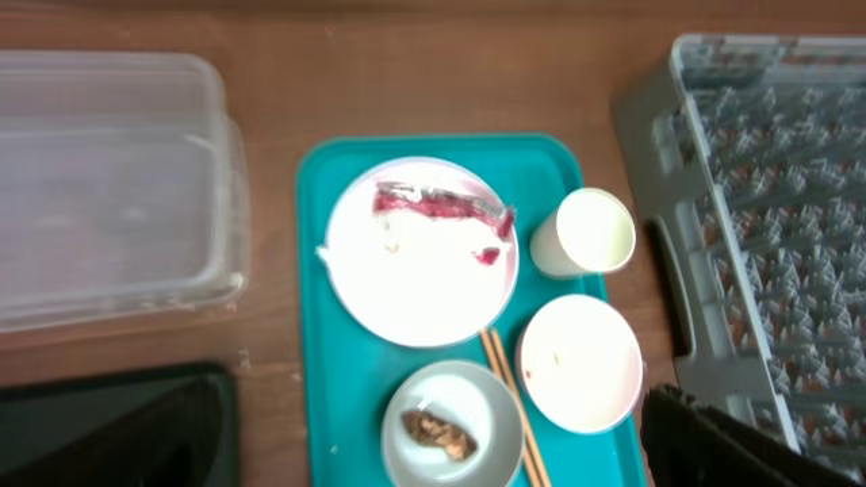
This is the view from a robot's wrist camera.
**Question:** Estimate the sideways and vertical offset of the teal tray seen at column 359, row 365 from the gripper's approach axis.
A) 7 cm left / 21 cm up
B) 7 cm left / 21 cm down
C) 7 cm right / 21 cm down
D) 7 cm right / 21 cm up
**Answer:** B) 7 cm left / 21 cm down

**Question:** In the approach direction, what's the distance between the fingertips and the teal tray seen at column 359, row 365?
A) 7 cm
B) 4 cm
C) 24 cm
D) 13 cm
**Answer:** C) 24 cm

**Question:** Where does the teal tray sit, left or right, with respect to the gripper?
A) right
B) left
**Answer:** B) left

